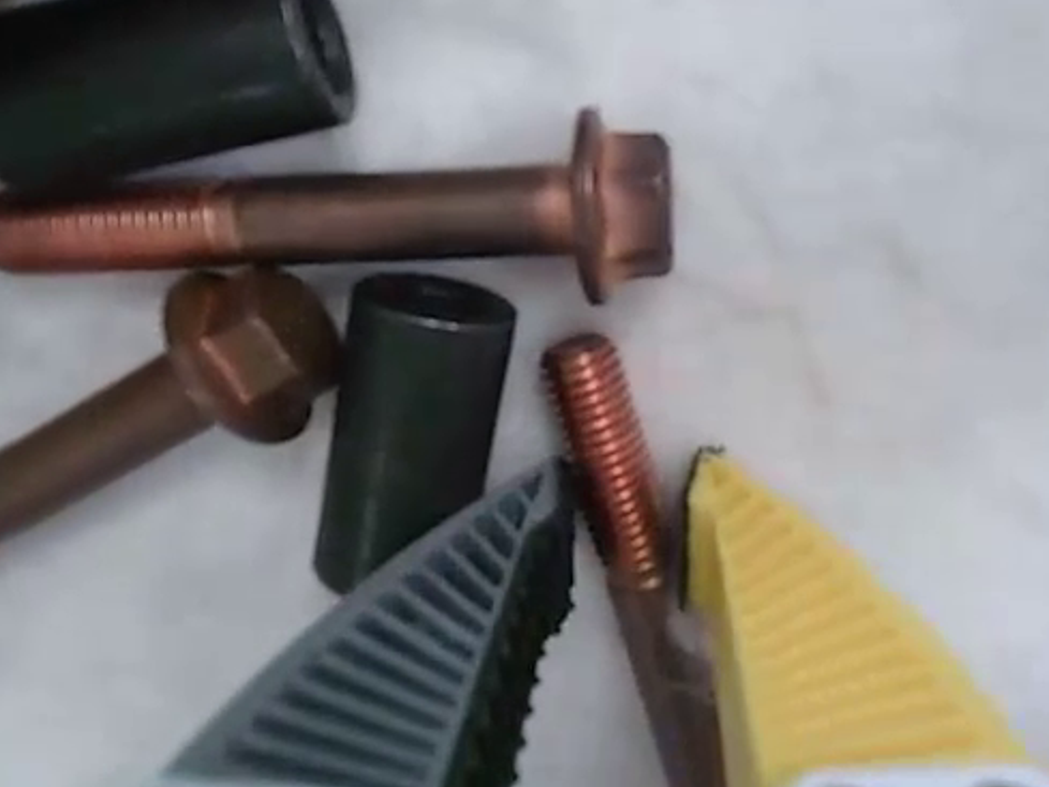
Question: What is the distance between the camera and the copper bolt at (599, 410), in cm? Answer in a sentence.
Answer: In this image, the depth of the copper bolt at (599, 410) is roughly 11.3 centimetres.

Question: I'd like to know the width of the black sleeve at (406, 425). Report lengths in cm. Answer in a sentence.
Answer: The span of the black sleeve at (406, 425) from edge to edge is 1.7 centimetres.

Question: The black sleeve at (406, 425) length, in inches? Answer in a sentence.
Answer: The physical length of the black sleeve at (406, 425) comes to roughly 1.2 inches.

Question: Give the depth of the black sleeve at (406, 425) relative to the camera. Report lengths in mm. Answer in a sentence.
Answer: Seen from the camera, the black sleeve at (406, 425) lies at a depth of 102 millimetres.

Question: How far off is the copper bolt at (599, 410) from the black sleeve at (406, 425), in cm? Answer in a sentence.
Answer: Taking depth into account, the black sleeve at (406, 425) and the copper bolt at (599, 410) are 2.3 centimetres apart.

